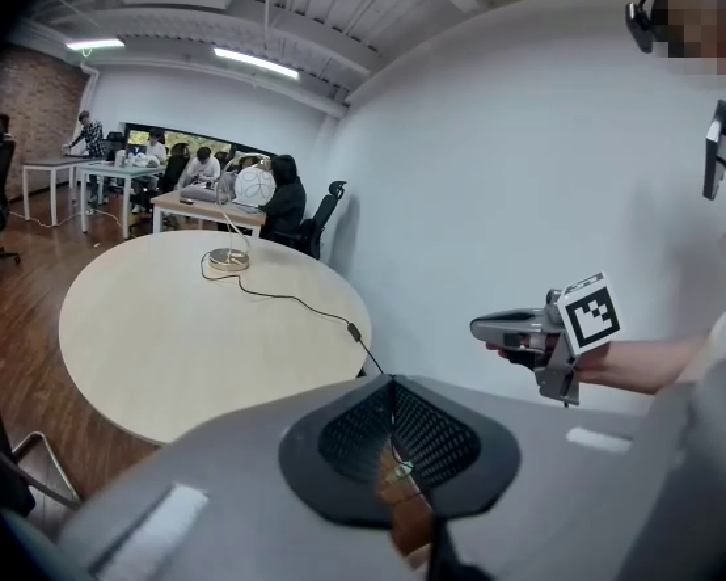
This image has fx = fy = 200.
The image puts the surface at <341, 210> at a depth of 199.6 centimeters.
The straight-line distance between the surface at <275, 415> and the surface at <426, 236> is 100.6 centimeters.
Of the surface at <275, 415> and the surface at <236, 214>, the one nearer the lens is the surface at <275, 415>.
From the lens, the surface at <426, 236> is about 95.6 centimeters away.
From where the picture was taken, the surface at <499, 293> is about 61.4 centimeters away.
From the viewpoint of this photo, the surface at <290, 220> is 155.9 centimeters away.
In this image, the depth of the surface at <554, 350> is roughly 16.1 centimeters.
